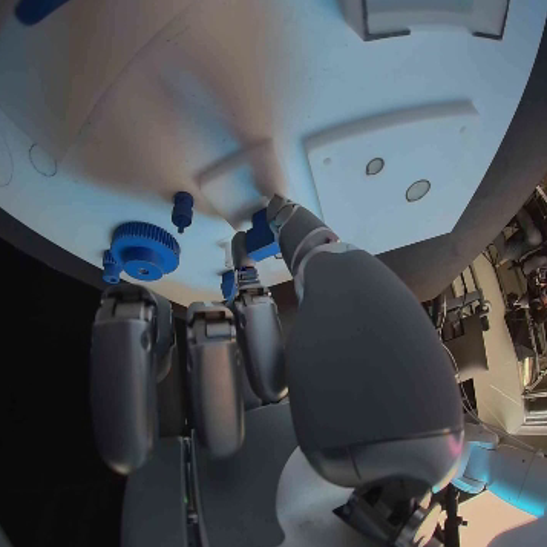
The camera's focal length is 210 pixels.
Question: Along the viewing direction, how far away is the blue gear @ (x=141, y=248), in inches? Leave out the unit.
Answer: 5.9

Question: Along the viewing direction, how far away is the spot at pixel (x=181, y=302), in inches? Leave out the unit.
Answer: 11.4

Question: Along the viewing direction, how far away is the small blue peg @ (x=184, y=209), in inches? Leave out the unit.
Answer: 5.0

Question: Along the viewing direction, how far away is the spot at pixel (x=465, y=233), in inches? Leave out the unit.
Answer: 8.4

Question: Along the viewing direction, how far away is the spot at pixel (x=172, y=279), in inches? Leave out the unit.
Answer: 8.9

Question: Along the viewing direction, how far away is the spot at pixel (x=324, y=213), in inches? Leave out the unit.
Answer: 5.9

